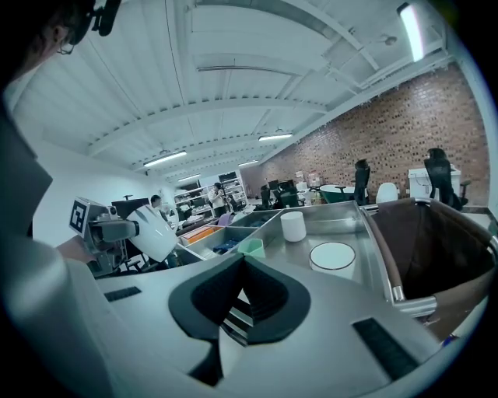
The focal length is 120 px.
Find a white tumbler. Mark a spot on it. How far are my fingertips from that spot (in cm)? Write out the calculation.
Where the fingertips would meet: pixel (238, 253), depth ≈ 10.7 cm
White tumbler: pixel (292, 226), depth ≈ 39.1 cm
Forward = object depth - fingertip depth = 39.1 - 10.7 = 28.4 cm
Right of the fingertips ≈ 17.3 cm
Down from the fingertips ≈ 4.6 cm
Total distance = √(forward² + right² + down²) = √(28.4² + 17.3² + 4.6²) = 33.6 cm
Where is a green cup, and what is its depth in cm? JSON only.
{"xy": [251, 247], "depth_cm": 30.8}
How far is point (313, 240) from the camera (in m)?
0.394
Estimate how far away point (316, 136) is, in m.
3.135
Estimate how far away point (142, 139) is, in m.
1.958
